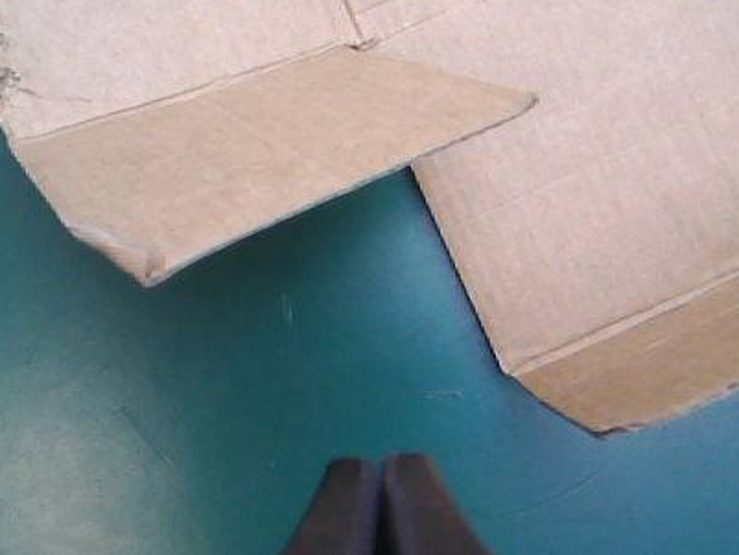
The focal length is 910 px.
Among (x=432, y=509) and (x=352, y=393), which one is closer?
(x=432, y=509)

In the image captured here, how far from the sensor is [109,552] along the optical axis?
254mm

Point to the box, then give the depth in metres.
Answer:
(671,129), 0.249 metres

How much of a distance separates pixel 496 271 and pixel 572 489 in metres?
0.063

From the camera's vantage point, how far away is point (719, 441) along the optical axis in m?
0.250

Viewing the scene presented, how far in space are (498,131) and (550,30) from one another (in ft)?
0.101

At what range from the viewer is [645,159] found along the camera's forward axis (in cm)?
24.9

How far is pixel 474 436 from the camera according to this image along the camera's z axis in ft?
0.825

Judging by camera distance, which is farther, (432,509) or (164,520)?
(164,520)

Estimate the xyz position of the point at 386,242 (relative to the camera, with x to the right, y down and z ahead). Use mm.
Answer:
(5, -10, 252)

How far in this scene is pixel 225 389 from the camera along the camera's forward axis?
253mm

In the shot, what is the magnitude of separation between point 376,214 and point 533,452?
0.079 meters

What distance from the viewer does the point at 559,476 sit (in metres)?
0.251

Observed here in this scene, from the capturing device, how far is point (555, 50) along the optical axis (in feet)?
0.820

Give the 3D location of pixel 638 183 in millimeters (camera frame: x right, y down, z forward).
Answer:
(73, -26, 249)

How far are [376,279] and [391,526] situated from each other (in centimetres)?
15.8

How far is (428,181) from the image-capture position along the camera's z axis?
251mm

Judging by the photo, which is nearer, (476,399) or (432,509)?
(432,509)
